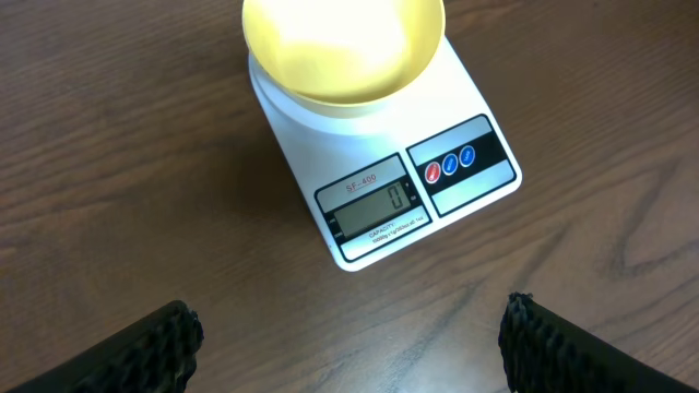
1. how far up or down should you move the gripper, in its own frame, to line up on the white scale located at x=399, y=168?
down: 0.8 inches
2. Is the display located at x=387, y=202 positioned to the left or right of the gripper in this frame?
right
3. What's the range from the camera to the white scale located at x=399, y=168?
about 10.0 inches
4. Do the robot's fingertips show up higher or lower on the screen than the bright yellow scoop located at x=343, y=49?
lower
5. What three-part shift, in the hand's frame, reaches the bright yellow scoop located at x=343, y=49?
left: 0.2 inches, up: 2.2 inches, forward: 7.9 inches
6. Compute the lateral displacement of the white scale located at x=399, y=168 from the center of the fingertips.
right: 1.3 inches
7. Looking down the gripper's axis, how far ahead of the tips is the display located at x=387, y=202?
about 6.0 inches
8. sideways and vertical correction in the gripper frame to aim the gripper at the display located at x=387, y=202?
right: 1.0 inches, down: 1.6 inches
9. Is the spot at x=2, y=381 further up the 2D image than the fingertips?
no
